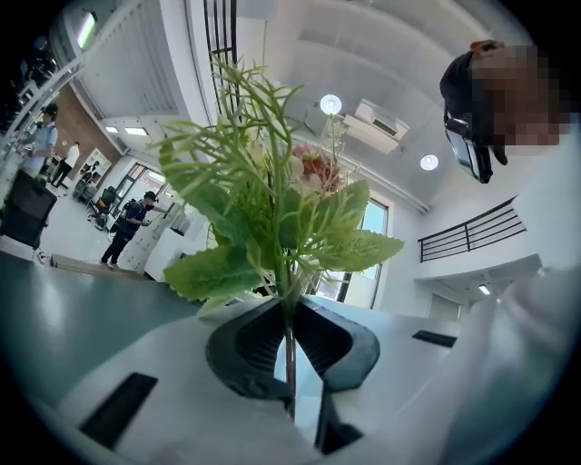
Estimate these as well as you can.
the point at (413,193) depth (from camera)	13.1 ft.
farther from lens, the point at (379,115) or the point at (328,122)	The point at (328,122).
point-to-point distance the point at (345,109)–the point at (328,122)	2.0 ft.
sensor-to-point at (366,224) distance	12.6 ft.
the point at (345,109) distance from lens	9.3 ft.
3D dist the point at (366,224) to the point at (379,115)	9.7 ft.
